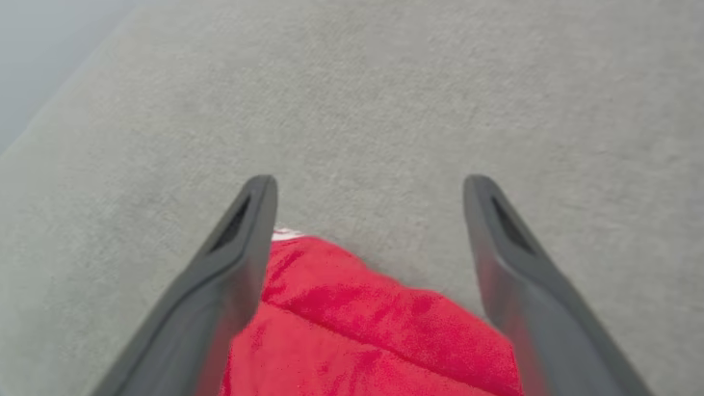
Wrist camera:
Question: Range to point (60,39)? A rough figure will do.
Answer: Approximately 80 centimetres

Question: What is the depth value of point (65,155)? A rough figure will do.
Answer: Approximately 44 centimetres

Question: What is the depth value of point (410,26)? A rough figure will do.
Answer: Approximately 33 centimetres

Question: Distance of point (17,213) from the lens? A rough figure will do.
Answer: Approximately 43 centimetres

